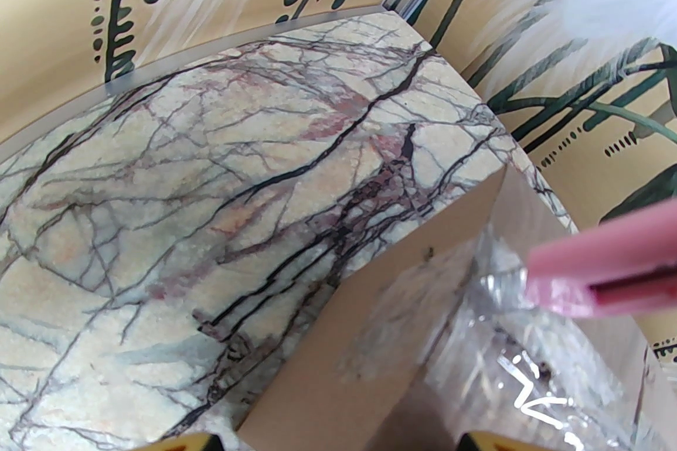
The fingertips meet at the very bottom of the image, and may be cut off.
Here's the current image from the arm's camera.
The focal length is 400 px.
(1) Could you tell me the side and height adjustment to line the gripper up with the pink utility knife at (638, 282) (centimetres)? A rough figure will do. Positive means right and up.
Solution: (6, 5)
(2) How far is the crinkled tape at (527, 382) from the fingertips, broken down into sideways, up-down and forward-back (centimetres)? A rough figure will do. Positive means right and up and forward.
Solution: (6, 0, 1)
